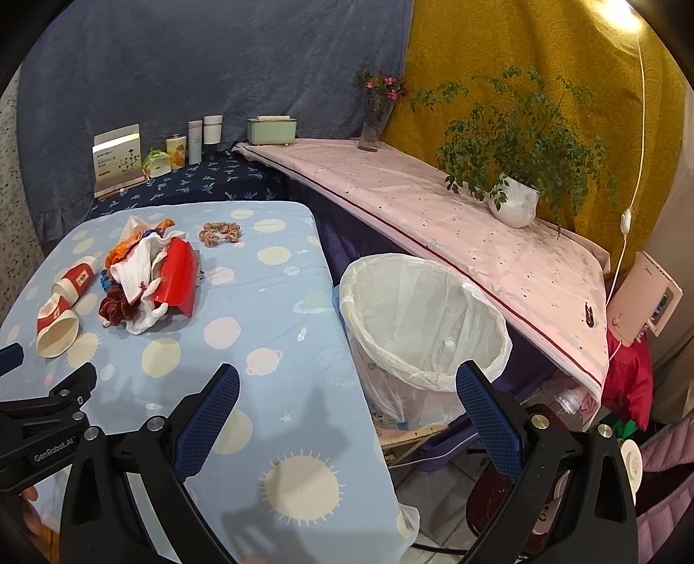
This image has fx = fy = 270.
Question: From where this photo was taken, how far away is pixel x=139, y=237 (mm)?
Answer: 252

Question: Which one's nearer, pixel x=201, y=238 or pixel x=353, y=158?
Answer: pixel x=201, y=238

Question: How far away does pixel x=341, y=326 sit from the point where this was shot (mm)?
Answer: 327

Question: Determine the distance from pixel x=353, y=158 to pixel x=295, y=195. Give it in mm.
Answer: 261

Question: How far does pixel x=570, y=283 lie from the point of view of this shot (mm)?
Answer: 484

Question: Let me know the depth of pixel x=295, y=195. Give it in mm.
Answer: 942

